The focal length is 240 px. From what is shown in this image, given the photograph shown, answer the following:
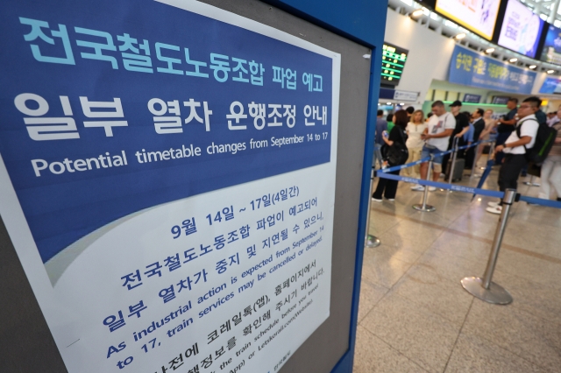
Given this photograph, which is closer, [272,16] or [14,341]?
[14,341]

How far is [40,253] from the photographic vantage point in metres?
0.37

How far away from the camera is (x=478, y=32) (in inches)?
295

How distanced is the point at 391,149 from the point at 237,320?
3.99 meters

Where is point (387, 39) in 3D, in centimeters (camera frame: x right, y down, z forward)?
(245, -337, 561)

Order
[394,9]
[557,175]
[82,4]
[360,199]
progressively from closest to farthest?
1. [82,4]
2. [360,199]
3. [557,175]
4. [394,9]

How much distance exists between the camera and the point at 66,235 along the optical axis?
1.29ft

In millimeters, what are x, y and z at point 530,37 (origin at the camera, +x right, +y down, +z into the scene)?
(11367, -6788, 11086)

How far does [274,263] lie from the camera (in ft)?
2.47

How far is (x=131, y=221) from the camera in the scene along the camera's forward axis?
0.45 metres

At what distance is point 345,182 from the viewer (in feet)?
3.21

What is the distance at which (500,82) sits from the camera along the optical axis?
35.6 feet

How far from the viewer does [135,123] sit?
1.41 feet

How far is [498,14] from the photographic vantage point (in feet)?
27.5

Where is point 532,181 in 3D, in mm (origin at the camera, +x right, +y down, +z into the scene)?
(5860, -112, 5676)

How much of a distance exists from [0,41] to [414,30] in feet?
26.6

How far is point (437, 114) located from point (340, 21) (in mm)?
4577

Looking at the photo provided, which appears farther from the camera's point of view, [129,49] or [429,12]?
[429,12]

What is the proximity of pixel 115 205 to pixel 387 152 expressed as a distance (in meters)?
4.25

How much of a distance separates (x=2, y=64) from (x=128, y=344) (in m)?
0.51

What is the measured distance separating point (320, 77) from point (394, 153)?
12.1 ft

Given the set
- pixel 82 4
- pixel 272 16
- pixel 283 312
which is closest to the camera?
pixel 82 4

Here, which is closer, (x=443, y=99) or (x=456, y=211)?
(x=456, y=211)
